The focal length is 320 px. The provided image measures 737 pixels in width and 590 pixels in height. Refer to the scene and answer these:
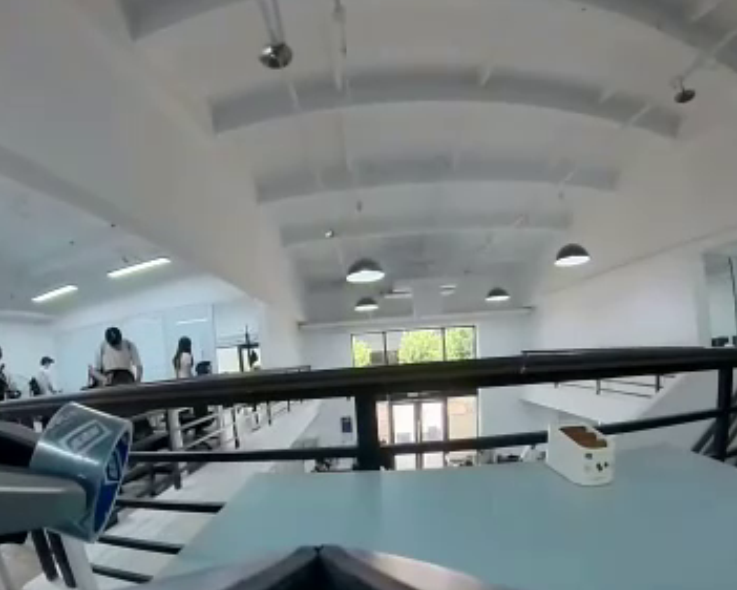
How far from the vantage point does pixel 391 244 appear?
643.0 centimetres

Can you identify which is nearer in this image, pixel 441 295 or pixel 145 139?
pixel 145 139

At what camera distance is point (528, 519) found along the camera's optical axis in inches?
17.41

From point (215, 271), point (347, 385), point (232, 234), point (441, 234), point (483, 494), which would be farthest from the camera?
point (441, 234)

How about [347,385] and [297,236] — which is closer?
[347,385]

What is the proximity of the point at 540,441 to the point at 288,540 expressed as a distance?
76.9 centimetres

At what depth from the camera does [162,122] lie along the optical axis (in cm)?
240.4

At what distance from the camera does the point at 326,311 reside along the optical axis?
6665 mm

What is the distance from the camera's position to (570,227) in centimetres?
592.9

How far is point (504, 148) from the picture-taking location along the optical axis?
4530 mm

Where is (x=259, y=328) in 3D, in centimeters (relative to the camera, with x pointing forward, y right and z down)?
(481.0, -171.3, 48.7)

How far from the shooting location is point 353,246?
6.308 meters

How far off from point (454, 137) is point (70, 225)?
213.69 inches

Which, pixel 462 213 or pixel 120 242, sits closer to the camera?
pixel 120 242

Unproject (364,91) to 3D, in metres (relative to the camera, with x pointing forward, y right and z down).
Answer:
(3.422, 0.012, -2.249)

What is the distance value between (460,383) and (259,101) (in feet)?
11.989

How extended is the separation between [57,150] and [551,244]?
7.512 metres

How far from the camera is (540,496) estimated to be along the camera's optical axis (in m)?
0.526

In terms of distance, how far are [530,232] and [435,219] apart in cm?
208.7

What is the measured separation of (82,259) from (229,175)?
307.1cm

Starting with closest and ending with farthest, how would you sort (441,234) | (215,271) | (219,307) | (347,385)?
(347,385), (215,271), (219,307), (441,234)

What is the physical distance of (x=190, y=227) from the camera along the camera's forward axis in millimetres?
2818

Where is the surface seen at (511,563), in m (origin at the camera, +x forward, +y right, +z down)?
(0.327, 0.218, 0.351)
